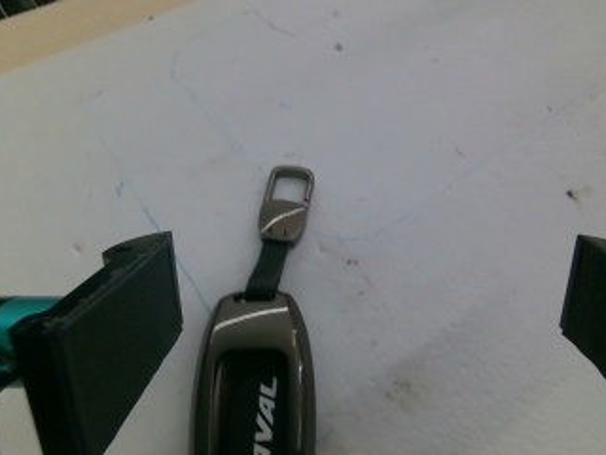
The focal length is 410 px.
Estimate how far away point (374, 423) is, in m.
0.143
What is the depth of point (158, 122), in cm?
21.7
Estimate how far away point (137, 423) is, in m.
0.141
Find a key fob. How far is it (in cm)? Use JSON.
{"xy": [254, 385], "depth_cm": 14.0}
